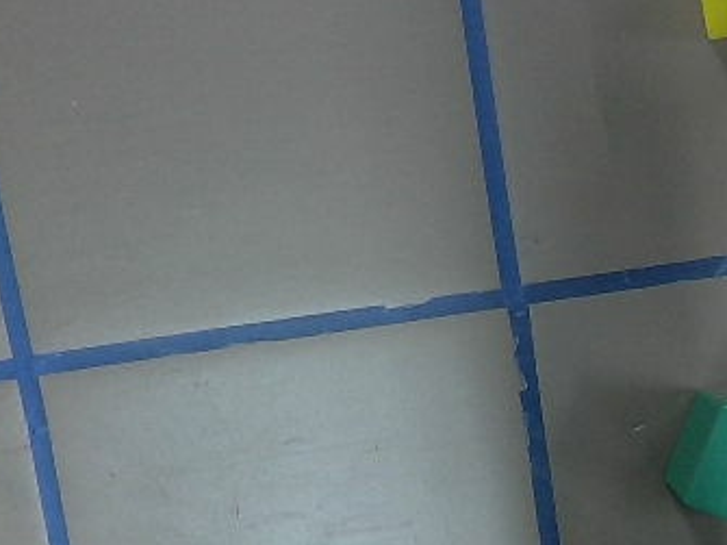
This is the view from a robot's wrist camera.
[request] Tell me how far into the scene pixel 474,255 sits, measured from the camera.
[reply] 48.2cm
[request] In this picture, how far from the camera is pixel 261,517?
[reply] 50.1cm
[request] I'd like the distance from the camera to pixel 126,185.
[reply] 49.5cm
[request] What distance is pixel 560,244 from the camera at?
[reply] 47.7cm
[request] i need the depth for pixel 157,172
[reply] 49.3cm
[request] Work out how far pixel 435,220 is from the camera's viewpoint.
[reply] 48.2cm
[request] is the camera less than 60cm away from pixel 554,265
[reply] Yes
